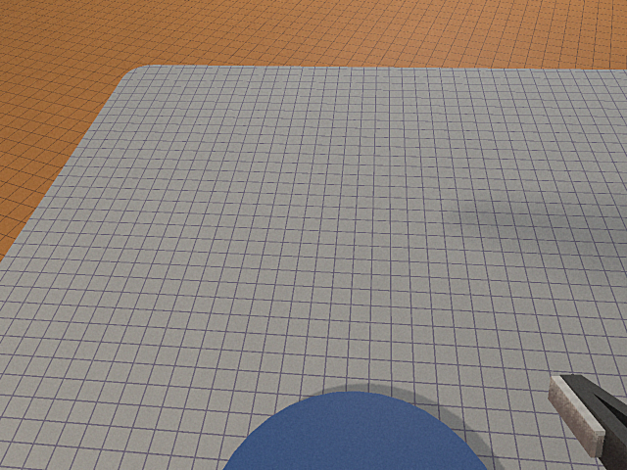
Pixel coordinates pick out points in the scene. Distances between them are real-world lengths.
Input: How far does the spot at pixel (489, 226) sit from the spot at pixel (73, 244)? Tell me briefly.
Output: Close to 20.2 cm.
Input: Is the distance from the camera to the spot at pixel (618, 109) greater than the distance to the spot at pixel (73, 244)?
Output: Yes.
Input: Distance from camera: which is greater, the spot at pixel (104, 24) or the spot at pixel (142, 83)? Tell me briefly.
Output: The spot at pixel (104, 24), it's more distant.
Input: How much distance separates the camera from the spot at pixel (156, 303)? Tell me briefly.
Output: The depth is 22.5 cm.
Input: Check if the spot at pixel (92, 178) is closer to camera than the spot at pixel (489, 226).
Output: No.
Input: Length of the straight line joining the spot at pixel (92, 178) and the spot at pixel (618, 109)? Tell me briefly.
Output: They're about 31.0 cm apart.
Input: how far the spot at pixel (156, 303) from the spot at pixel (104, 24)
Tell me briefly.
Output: It comes to 29.7 cm.
